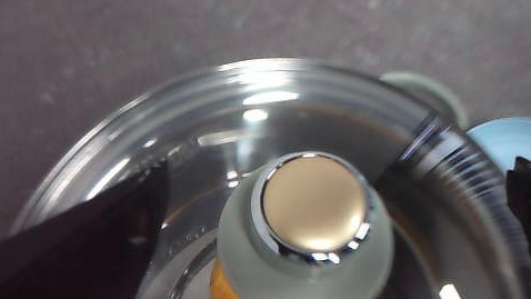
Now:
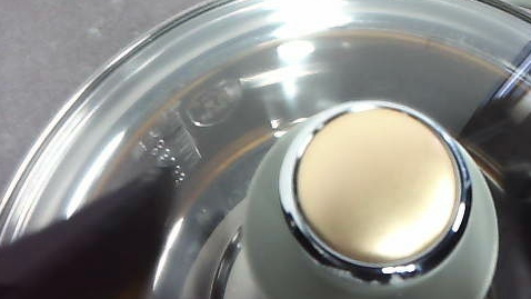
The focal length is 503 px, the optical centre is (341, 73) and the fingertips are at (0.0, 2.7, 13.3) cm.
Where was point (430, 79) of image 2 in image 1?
[348, 142]
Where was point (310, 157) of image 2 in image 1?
[272, 186]
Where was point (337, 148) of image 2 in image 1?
[290, 179]
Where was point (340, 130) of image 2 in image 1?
[293, 168]
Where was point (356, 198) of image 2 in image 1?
[301, 212]
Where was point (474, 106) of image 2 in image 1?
[384, 164]
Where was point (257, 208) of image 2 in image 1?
[229, 224]
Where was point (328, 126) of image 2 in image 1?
[285, 165]
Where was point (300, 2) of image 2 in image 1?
[251, 82]
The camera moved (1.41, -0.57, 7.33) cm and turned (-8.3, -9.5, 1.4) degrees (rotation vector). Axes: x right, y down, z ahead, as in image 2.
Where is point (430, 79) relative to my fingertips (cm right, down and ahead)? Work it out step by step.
Match in image 1: (348, 142)
Lens distortion: small
Without the rotation = (348, 142) rotated by (8.3, 9.5, -1.4) degrees = (433, 68)
Parallax in y = 68 - 79 = -11 px
Pixels from centre = 68 - 73 = -5 px
Depth = (focal length * move down - pixels from centre * move ahead) / parallax = (503 * (-0.57) - (-5) * 7.33) / (-11) = (-286.71 - (-36.65)) / (-11) = -250.06 / (-11) = 22.7 cm
Right of the camera = (x - centre x) * depth / focal length = (430 - 341) * 22.7 / 503 = 4.0 cm
Down from the camera = (y - centre y) * depth / focal length = (79 - 73) * 22.7 / 503 = 0.3 cm
From the fingertips = (right, down, depth) - fingertips = (4.0, 0.3, 22.7) - (0.0, 2.7, 13.3) = (4.0, -2.4, 9.4) cm
Would closing now pinch that exact spot? no
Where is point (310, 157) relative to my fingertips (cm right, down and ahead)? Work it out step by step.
Match in image 1: (272, 186)
Lens distortion: small
Without the rotation = (272, 186) rotated by (8.3, 9.5, -1.4) degrees = (358, 111)
Parallax in x = 358 - 310 = 48 px
Pixels from centre = 358 - 341 = 17 px
Depth = (focal length * move right - pixels from centre * move ahead) / parallax = (503 * 1.41 - 17 * 7.33) / 48 = (709.23 - 124.61) / 48 = 584.62 / 48 = 12.2 cm
Right of the camera = (x - centre x) * depth / focal length = (310 - 341) * 12.2 / 503 = -0.8 cm
Down from the camera = (y - centre y) * depth / focal length = (157 - 73) * 12.2 / 503 = 2.0 cm
From the fingertips = (right, down, depth) - fingertips = (-0.8, 2.0, 12.2) - (0.0, 2.7, 13.3) = (-0.8, -0.7, -1.1) cm
Would closing now pinch that exact spot? maybe
